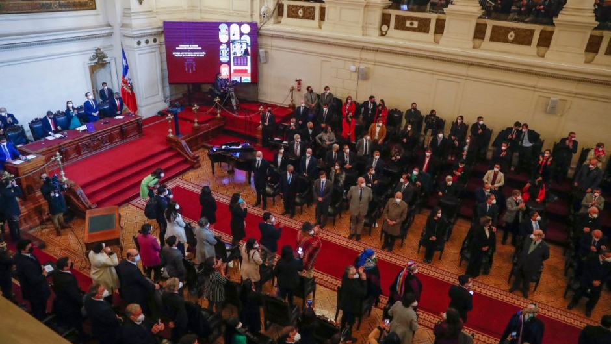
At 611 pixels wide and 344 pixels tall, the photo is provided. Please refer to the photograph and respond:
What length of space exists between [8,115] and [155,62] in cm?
503

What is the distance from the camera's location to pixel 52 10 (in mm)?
12297

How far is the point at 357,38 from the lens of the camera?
44.1 ft

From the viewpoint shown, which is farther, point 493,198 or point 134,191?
point 134,191

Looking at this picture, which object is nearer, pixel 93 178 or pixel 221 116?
pixel 93 178

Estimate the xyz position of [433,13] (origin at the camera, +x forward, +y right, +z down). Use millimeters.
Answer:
(12227, 3640, -4488)

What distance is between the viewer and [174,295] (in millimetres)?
5770

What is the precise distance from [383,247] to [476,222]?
2053mm

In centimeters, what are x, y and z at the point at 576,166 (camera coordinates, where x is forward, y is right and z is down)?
(1136, 713, -15)

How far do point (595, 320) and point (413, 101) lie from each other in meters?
7.65

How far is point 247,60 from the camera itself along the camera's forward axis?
15.5m

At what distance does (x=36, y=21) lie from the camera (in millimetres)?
11906

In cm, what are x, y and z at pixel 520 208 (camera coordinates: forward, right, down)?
(909, 453, 76)

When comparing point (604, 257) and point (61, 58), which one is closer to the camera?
point (604, 257)

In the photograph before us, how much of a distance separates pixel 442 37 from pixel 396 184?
4548 mm

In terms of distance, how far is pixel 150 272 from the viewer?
8023mm

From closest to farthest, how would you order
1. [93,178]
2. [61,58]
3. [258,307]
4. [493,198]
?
[258,307], [493,198], [93,178], [61,58]

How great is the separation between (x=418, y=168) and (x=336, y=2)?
20.3ft

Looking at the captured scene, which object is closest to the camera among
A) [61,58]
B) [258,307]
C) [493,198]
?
[258,307]

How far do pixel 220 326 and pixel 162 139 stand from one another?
26.8 ft

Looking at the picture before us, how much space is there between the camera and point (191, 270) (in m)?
7.40

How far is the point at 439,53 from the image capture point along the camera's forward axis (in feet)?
40.3

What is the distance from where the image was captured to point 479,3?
1177cm
